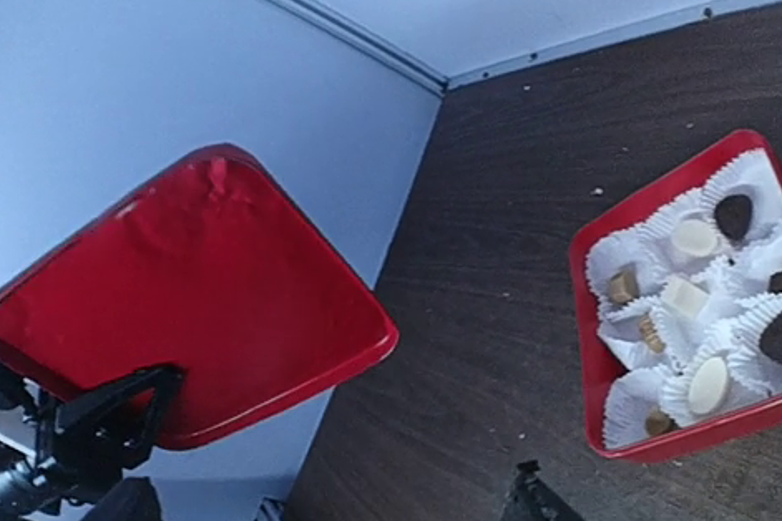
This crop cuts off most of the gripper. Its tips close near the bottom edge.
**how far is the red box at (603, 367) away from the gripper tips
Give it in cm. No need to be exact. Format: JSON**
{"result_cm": 36}

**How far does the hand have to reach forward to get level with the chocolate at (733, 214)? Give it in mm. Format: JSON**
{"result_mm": 236}

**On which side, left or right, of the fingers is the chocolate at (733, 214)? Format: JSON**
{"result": "right"}

